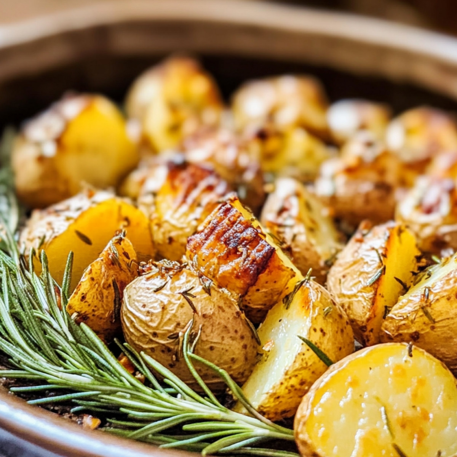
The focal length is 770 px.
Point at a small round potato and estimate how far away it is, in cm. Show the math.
Position in the image: (173, 315)
Opposite edges: (127, 286), (254, 363)
Size in the image = √((254 − 127)² + (363 − 286)²) = 149 px
True size ≈ 4.2 cm
Depth = focal length × true size / size in the image = 770 × 4.2 / 149 = 21.7 cm
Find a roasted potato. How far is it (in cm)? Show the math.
Position in the image: (294, 352)
Opposite edges: (261, 413), (326, 291)
Size in the image = √((326 − 261)² + (413 − 291)²) = 138 px
True size ≈ 4.0 cm
Depth = focal length × true size / size in the image = 770 × 4.0 / 138 = 22.3 cm
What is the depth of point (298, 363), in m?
0.217
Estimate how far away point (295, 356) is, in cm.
21.8
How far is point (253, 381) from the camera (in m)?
0.223
